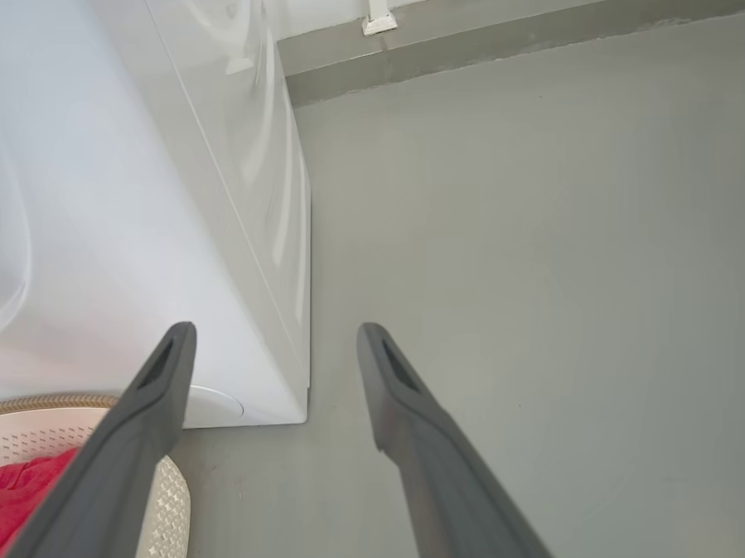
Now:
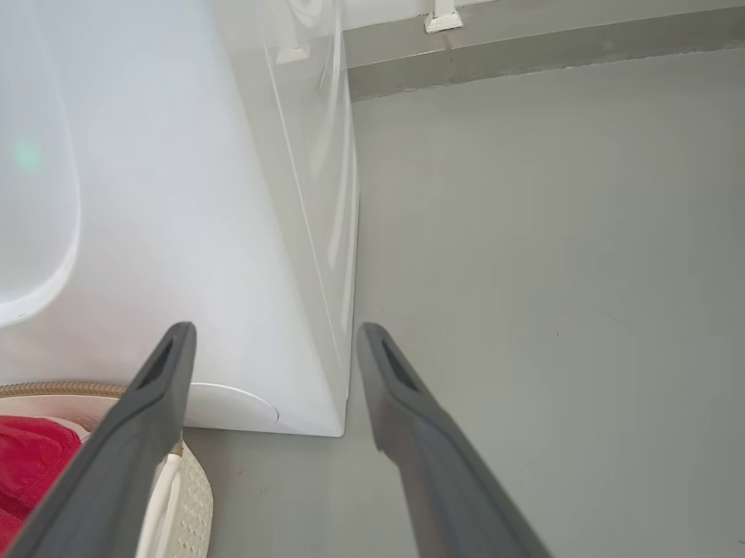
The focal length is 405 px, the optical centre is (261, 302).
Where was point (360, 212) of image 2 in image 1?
[313, 211]
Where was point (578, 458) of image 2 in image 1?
[520, 419]
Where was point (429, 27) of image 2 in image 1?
[366, 30]
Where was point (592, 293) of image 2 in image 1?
[525, 268]
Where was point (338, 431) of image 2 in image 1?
[301, 417]
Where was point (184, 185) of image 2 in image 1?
[120, 203]
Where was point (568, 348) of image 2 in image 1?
[507, 321]
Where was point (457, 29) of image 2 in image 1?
[393, 30]
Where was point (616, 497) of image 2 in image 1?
[555, 451]
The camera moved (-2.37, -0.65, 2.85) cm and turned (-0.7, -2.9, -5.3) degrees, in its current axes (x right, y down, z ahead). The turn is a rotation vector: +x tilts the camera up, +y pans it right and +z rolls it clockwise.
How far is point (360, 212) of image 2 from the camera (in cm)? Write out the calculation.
Match in image 1: (313, 211)
Lens distortion: small
With the camera's turn undone = (313, 211) rotated by (0.7, 2.9, 5.3) degrees = (343, 211)
Disparity in x = 343 − 360 = -17 px
Pixels from centre = 343 − 261 = 82 px
Depth = (focal length × move right − pixels from centre × move ahead) / disparity = (405 × (-2.37) − 82 × 2.85) / (-17) = (-959.85 − 233.7) / (-17) = -1193.55 / (-17) = 70.2 cm
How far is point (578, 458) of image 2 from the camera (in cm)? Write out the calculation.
Match in image 1: (520, 419)
Lens distortion: too large to triangulate
Depth by eye ≈ 38.1 cm
